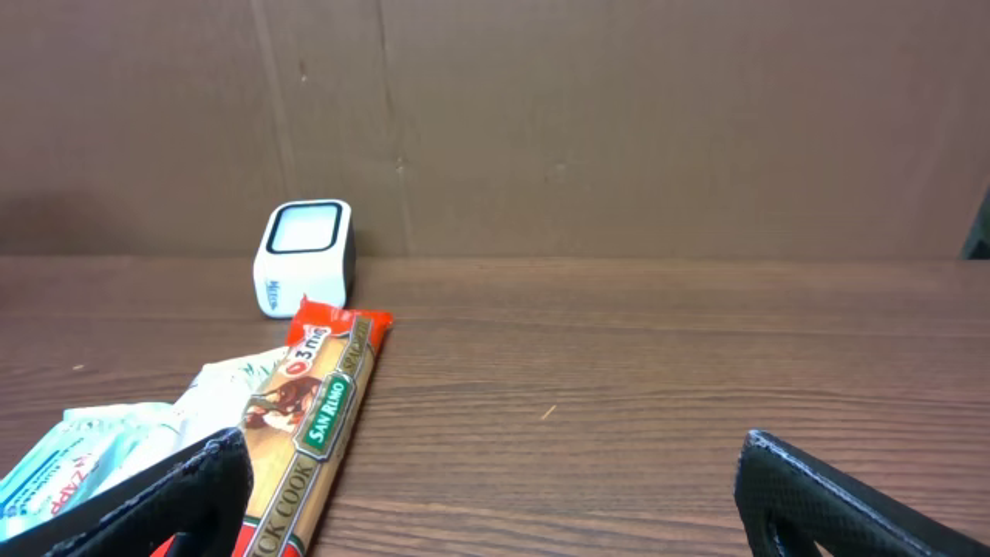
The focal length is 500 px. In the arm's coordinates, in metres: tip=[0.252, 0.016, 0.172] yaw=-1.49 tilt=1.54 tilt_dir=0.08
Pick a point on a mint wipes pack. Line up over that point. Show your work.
Mint wipes pack: at (53, 480)
Going straight down, the gripper lands: below the image
Offset right in the image ≈ -0.264 m
Offset up in the image ≈ 0.138 m
Image right, in the arm's axes = (cos(yaw), sin(yaw)) = (cos(-1.49), sin(-1.49)) = (0.081, -0.997)
Image up, in the arm's axes = (-sin(yaw), cos(yaw)) = (0.997, 0.081)
Move = offset right * image right + offset up * image up = -0.264 * (0.081, -0.997) + 0.138 * (0.997, 0.081) = (0.116, 0.274) m
Goal = tip + move = (0.252, 0.016) + (0.116, 0.274) = (0.368, 0.290) m
Length of the move = sqrt(0.116^2 + 0.274^2) = 0.298 m
Lined up before moving (within 0.02 m)? 0.298 >= 0.02, so no
